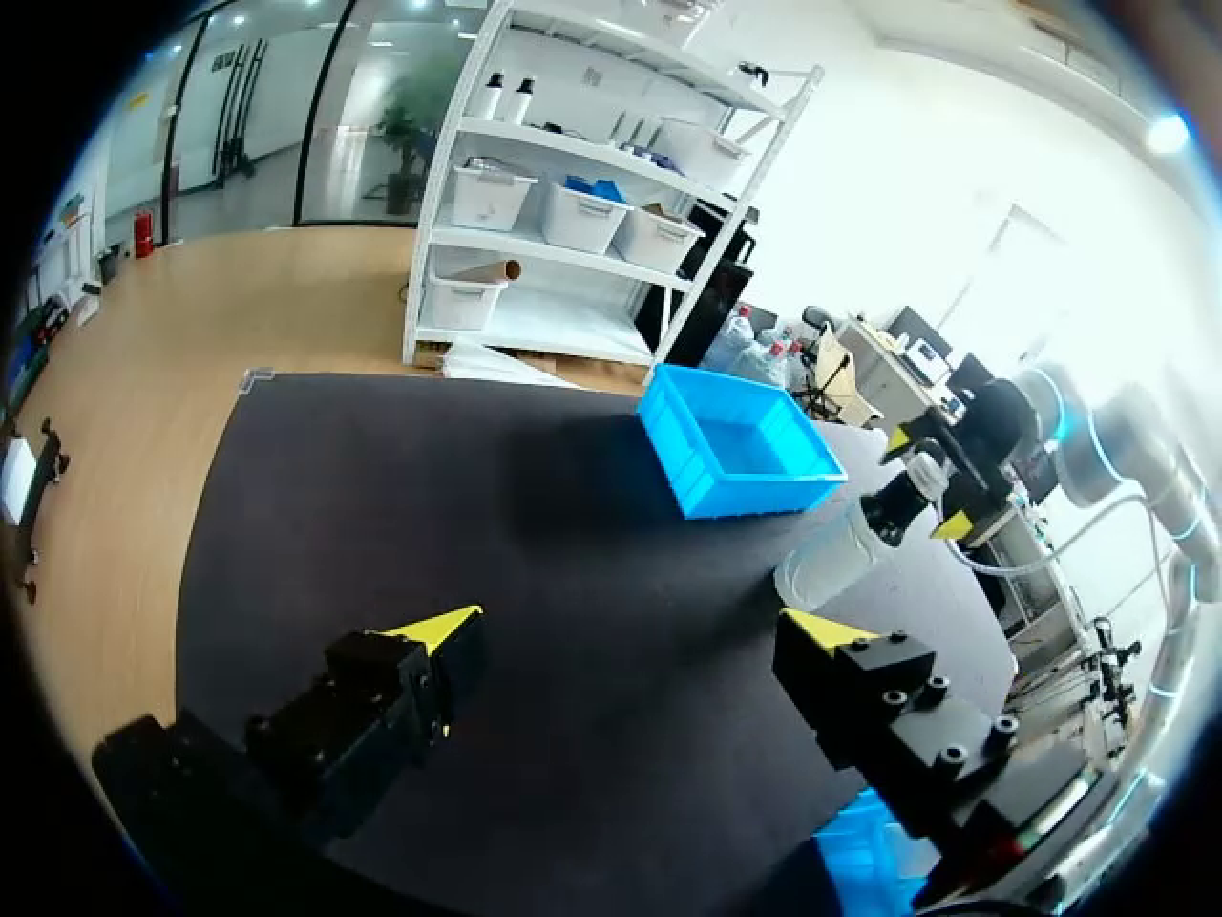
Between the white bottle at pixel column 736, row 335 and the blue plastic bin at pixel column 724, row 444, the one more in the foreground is the blue plastic bin.
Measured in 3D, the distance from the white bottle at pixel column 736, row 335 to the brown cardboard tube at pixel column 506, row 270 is 1126 mm.
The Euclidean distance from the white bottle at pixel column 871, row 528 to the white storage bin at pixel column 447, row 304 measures 1432 mm.
